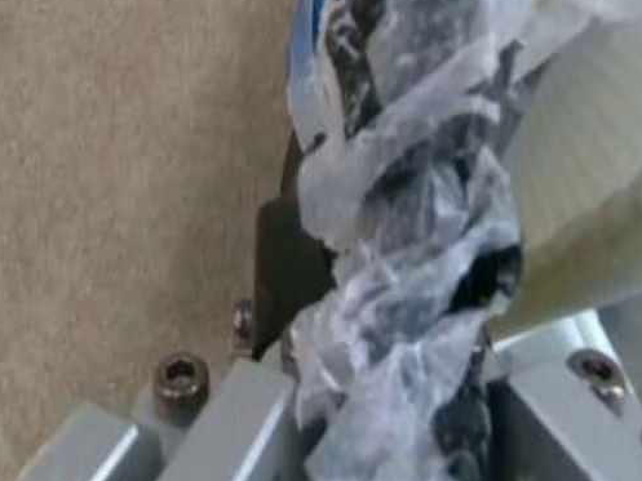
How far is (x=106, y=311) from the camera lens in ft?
1.18

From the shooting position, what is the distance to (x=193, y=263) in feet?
1.25

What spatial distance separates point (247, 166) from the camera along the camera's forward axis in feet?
1.30

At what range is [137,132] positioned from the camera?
368 millimetres

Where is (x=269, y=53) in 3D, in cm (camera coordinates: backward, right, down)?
(-40.2, -3.4, -9.2)

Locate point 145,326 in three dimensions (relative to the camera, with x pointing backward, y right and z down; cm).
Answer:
(-37.0, -10.5, 3.8)

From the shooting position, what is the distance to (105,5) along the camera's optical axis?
0.36m

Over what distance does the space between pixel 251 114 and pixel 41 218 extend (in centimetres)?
13.5

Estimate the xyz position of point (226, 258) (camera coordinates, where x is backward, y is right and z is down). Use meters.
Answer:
(-0.390, -0.059, 0.008)

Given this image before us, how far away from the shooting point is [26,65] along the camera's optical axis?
33.7cm

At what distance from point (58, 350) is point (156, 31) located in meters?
0.15

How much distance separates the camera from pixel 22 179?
1.102ft

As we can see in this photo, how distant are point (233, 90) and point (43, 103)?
0.11 metres

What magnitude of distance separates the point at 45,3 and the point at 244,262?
164mm

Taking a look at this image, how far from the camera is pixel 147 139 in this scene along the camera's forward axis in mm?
370

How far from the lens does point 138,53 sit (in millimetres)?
367
